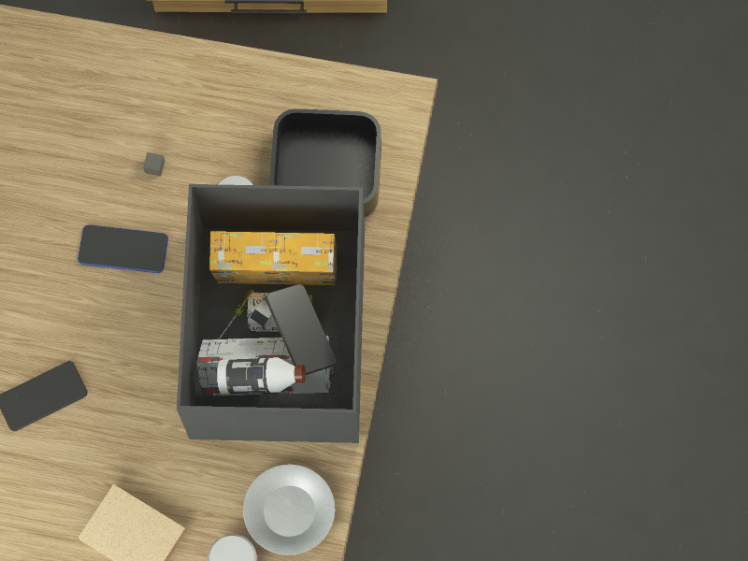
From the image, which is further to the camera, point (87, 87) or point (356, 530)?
point (356, 530)

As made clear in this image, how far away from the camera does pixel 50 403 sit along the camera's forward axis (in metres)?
3.730

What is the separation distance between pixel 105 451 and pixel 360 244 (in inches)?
23.32

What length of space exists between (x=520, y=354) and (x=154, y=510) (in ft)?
3.384

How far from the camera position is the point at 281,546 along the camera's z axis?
11.944 ft

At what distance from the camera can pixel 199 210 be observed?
374.1 centimetres

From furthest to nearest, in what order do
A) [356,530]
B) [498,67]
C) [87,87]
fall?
[498,67] > [356,530] > [87,87]

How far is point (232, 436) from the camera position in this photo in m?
3.682

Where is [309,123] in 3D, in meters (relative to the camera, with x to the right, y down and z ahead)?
(-0.120, -0.289, 3.871)

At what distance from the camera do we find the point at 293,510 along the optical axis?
3669 mm

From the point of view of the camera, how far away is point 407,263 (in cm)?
444.3

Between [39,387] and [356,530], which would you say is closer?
[39,387]

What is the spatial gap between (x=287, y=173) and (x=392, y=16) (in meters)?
0.871

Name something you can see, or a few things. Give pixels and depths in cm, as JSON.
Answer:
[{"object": "screwdriver", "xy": [239, 309], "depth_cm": 377.0}, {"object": "cube", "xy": [153, 164], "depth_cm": 384.1}]

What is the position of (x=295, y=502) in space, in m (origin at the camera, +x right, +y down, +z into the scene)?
(-0.137, 0.388, 3.673)

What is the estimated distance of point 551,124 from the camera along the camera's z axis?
4533 mm

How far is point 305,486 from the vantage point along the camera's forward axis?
3679 mm

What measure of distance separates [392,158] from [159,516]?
0.787 meters
